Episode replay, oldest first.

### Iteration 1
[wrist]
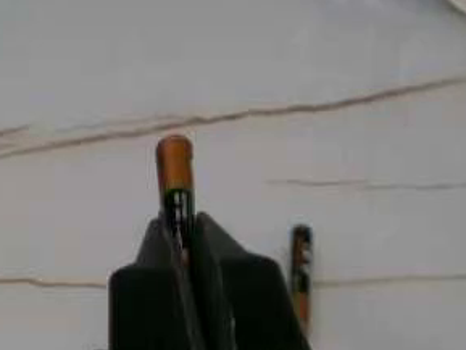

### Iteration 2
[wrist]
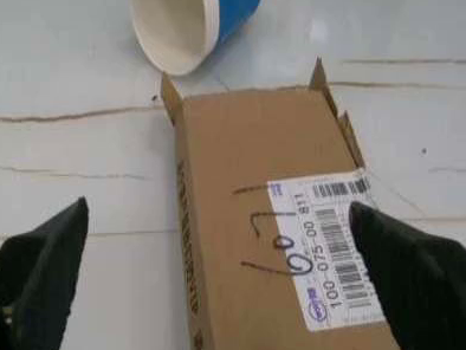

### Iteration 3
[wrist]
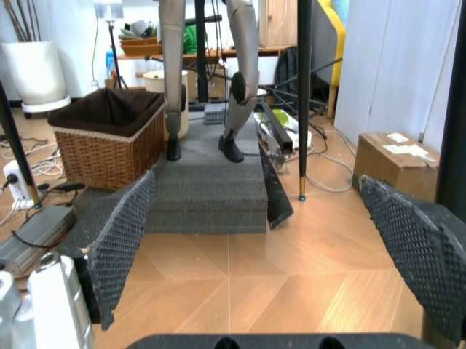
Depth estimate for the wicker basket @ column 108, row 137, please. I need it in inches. 33.0 inches, roughly.
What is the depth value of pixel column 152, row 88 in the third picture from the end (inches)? That's 12.2 inches.
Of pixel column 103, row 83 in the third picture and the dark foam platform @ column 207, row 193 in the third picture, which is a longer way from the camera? Pixel column 103, row 83 in the third picture, I'd say.
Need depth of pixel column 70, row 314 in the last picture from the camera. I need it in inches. Roughly 2.4 inches.
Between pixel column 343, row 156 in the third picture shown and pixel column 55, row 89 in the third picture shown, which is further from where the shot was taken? The farther one is pixel column 55, row 89 in the third picture shown.
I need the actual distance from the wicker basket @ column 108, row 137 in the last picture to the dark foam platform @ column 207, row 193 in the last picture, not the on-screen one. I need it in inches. Around 15.2 inches.
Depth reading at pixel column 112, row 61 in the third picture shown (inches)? I'd say 83.8 inches.
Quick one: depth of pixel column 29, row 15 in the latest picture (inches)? I'd estimate 81.6 inches.
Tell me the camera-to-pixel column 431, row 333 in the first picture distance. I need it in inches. 8.1 inches or so.
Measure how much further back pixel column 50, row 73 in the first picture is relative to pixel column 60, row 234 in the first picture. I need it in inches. I'd say 3.3 inches.
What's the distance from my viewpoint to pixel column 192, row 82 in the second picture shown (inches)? That's 12.7 inches.
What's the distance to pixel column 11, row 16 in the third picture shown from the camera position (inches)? 75.5 inches or so.
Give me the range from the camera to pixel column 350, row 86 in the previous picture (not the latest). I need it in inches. Depth: 13.3 inches.
